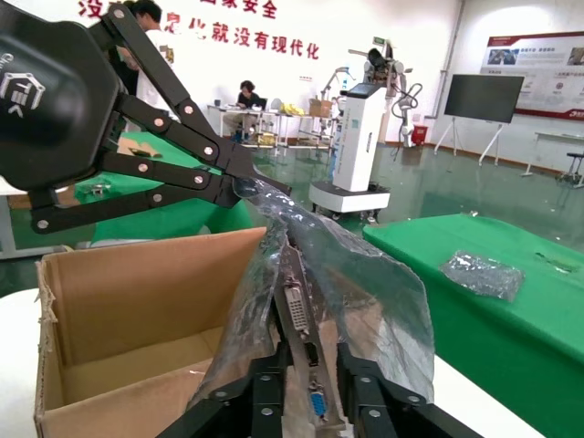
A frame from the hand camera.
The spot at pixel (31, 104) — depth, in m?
Maybe 0.150 meters.
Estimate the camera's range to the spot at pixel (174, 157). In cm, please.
It's about 171.8 centimeters away.
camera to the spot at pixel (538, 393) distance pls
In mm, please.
The spot at pixel (538, 393) sits about 697 millimeters away.
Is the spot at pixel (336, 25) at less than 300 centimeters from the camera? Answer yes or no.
No.
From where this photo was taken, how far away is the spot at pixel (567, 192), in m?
5.185 meters, roughly.
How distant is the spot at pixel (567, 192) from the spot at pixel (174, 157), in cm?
~574.5 centimeters
